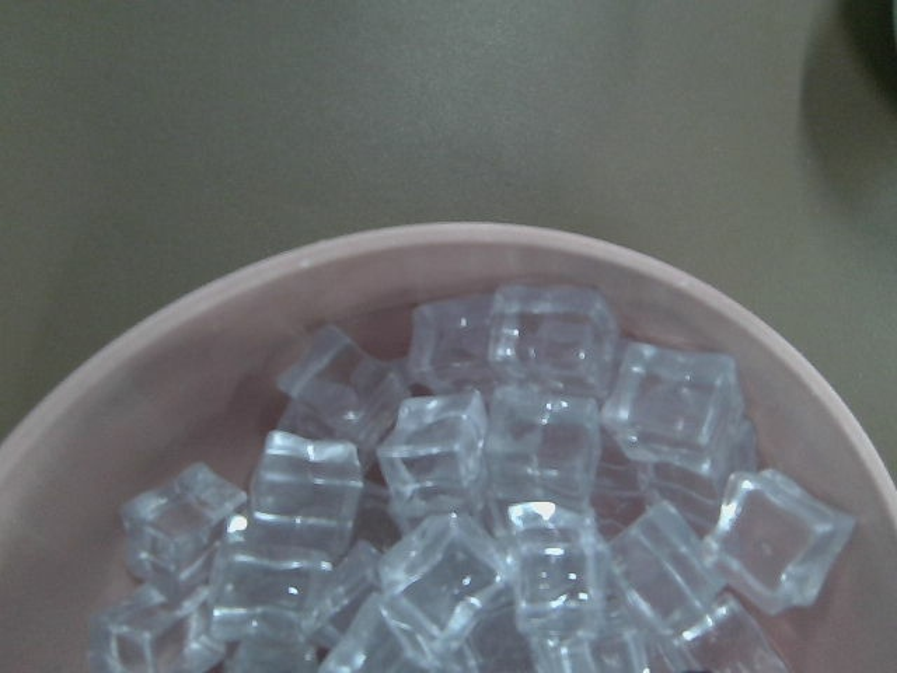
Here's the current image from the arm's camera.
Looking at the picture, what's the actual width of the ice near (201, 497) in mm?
approx. 22 mm
